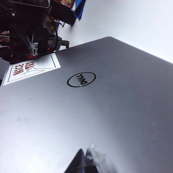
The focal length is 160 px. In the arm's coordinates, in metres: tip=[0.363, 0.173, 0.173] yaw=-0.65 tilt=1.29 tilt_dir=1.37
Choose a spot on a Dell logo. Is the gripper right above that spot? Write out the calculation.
Dell logo: at (81, 79)
Where the gripper would land: (138, 155)
Gap right in the image ~ -0.095 m
Gap up in the image ~ 0.108 m
Image right, in the arm's axes = (cos(yaw), sin(yaw)) = (cos(-0.65), sin(-0.65)) = (0.796, -0.605)
Image up, in the arm's axes = (-sin(yaw), cos(yaw)) = (0.605, 0.796)
Move = gap right * image right + gap up * image up = -0.095 * (0.796, -0.605) + 0.108 * (0.605, 0.796) = (-0.010, 0.143) m
Goal = tip + move = (0.363, 0.173) + (-0.010, 0.143) = (0.353, 0.316) m
Distance to move = sqrt((-0.010)**2 + 0.143**2) = 0.143 m
Lined up (within 0.02 m)? 0.143 >= 0.02, so no
